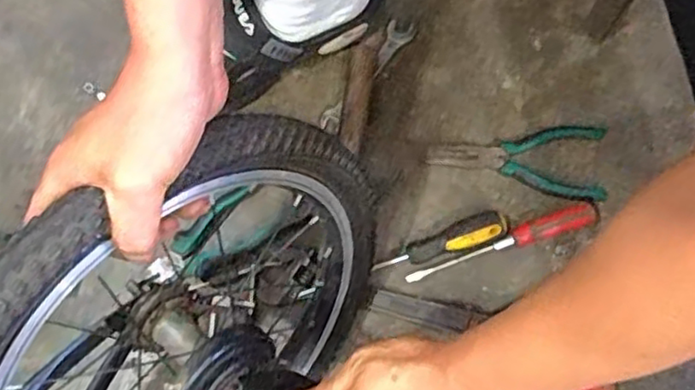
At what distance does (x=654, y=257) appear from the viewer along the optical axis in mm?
300

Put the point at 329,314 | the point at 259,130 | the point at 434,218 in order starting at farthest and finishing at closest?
the point at 434,218 → the point at 329,314 → the point at 259,130

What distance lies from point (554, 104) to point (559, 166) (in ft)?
0.232

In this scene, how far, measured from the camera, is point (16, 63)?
761 millimetres

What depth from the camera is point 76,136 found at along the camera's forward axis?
36.2 centimetres

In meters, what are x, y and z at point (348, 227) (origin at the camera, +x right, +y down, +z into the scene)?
(0.001, 0.027, 0.564)

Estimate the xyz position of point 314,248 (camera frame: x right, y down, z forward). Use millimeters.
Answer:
(-34, 55, 691)

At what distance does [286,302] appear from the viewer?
688mm

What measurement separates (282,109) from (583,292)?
0.472 metres

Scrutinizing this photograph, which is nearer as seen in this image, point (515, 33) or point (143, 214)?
point (143, 214)

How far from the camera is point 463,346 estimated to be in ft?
1.379

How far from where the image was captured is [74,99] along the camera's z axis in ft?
2.450

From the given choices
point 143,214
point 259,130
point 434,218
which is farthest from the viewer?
point 434,218

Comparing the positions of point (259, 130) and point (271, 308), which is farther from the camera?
point (271, 308)

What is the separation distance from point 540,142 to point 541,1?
0.164 metres

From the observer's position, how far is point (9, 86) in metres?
0.758

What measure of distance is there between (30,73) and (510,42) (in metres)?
0.539

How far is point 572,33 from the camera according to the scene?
73.0 centimetres

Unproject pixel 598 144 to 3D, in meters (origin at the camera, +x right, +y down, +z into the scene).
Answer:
(0.271, -0.054, 0.712)

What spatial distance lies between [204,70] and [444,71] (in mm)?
420

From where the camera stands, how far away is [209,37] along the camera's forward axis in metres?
0.364

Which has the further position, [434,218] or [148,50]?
[434,218]

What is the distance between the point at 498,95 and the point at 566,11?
12.2 centimetres
